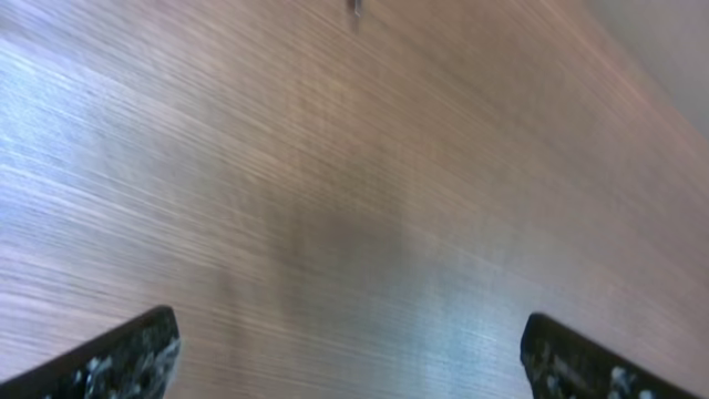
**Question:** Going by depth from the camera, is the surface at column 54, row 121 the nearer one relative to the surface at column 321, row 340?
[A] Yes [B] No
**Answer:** [A] Yes

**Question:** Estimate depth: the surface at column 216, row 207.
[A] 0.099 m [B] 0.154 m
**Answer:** [B] 0.154 m

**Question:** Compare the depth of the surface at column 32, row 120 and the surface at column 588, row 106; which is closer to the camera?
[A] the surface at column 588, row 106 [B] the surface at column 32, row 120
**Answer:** [B] the surface at column 32, row 120

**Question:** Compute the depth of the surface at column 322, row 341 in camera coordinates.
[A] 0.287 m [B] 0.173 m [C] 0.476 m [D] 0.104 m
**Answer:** [B] 0.173 m

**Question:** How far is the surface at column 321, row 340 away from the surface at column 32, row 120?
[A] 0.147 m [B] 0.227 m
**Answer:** [A] 0.147 m

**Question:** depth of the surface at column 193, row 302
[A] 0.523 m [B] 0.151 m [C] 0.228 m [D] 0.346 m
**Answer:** [B] 0.151 m

